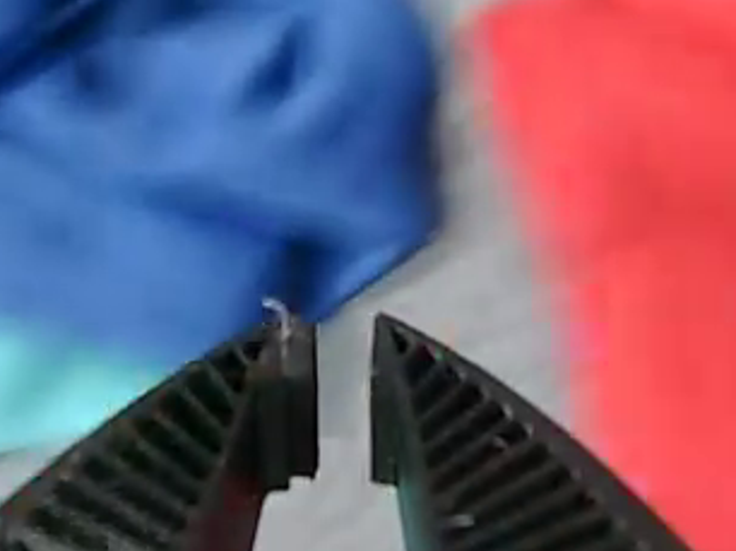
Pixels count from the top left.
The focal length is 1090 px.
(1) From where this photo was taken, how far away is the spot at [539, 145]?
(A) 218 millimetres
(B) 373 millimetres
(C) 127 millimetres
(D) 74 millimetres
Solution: (A) 218 millimetres
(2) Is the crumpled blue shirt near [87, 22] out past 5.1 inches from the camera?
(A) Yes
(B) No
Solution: (A) Yes
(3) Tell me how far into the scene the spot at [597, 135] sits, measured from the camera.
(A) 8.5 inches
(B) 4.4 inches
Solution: (A) 8.5 inches
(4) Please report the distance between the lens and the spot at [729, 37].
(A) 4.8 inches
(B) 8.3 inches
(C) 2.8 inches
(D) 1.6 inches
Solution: (B) 8.3 inches
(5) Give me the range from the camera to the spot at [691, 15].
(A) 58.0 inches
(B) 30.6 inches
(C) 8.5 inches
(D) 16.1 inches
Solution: (C) 8.5 inches
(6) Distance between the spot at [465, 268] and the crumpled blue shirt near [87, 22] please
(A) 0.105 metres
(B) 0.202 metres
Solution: (A) 0.105 metres
